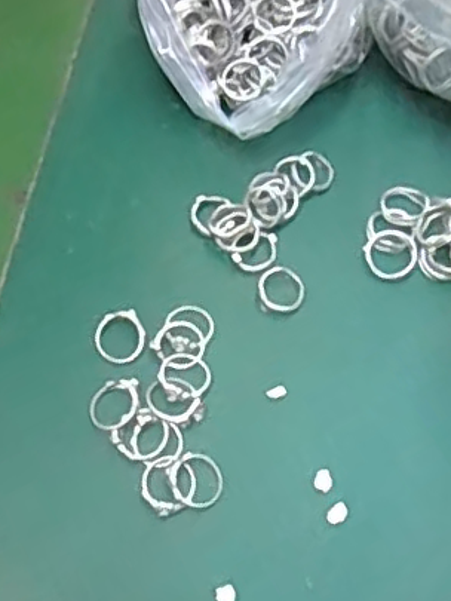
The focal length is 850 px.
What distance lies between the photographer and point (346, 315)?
376 mm

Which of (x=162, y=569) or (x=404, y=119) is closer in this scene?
(x=162, y=569)

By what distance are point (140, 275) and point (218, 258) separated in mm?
37

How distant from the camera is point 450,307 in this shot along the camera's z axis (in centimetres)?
38.3

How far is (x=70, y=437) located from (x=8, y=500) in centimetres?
3.5

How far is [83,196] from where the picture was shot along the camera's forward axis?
15.69 inches

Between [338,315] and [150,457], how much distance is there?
0.340ft

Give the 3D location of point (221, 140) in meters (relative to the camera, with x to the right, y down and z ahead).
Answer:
(-0.002, -0.079, 0.413)

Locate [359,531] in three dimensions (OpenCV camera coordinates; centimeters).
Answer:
(5.2, 9.0, 33.6)

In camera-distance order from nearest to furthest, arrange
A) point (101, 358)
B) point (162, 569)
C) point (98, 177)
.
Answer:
point (162, 569) → point (101, 358) → point (98, 177)

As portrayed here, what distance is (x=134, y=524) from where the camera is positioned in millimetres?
330

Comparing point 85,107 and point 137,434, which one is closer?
point 137,434

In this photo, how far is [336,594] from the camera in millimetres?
325

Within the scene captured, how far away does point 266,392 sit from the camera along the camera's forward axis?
35.9cm

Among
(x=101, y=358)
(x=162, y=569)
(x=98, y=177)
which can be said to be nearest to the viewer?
(x=162, y=569)

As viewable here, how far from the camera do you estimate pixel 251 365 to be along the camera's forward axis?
36.4 centimetres

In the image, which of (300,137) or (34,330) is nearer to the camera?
(34,330)

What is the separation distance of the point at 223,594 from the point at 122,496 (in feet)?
0.174

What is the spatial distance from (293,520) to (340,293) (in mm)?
102

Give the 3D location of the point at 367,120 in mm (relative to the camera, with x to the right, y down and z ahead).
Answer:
(70, -90, 424)

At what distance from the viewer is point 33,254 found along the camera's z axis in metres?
0.385

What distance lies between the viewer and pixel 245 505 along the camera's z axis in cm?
33.8

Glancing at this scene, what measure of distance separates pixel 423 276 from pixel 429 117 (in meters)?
0.090
